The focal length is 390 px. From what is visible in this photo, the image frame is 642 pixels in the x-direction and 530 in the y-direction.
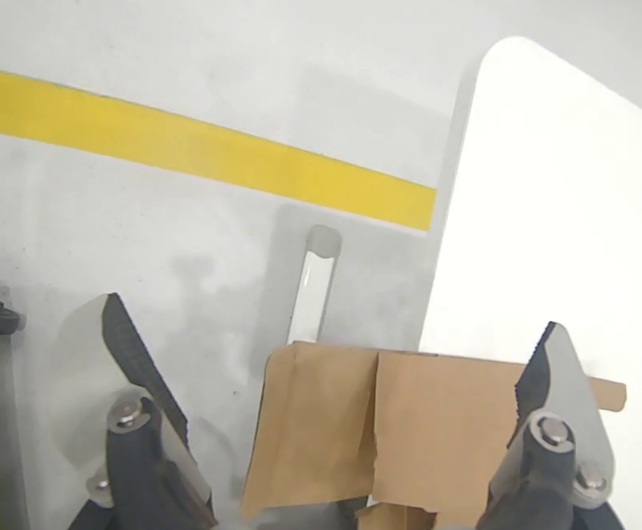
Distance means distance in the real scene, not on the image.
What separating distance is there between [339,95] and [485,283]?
0.73 meters

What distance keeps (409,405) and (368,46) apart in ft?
2.77

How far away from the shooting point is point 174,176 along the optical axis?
0.75 meters

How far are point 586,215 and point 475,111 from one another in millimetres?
89

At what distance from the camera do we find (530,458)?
0.246ft

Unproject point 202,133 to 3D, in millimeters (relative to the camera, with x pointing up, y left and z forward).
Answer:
(243, 221, 758)

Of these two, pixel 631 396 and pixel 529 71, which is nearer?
pixel 529 71

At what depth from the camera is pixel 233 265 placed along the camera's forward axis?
2.556 feet

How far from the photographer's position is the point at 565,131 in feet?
0.67

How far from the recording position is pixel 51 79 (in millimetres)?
686

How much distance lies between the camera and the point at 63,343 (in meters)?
0.10

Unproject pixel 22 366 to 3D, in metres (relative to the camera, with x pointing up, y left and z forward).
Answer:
(-0.178, 0.530, 0.681)

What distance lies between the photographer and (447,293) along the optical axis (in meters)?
0.19

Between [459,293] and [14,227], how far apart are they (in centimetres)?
76.6

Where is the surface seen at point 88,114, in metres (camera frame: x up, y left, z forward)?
(0.259, 0.401, 0.705)

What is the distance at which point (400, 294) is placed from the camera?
888 millimetres

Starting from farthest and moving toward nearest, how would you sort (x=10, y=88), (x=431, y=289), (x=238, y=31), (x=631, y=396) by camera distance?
(x=238, y=31)
(x=10, y=88)
(x=631, y=396)
(x=431, y=289)

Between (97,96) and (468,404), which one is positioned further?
(97,96)

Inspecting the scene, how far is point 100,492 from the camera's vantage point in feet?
0.26

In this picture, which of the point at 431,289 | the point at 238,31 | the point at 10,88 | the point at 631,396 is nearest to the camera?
the point at 431,289

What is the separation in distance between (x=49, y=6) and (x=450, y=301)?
2.779 feet

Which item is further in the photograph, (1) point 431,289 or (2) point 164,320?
(2) point 164,320

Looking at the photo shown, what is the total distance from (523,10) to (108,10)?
923mm
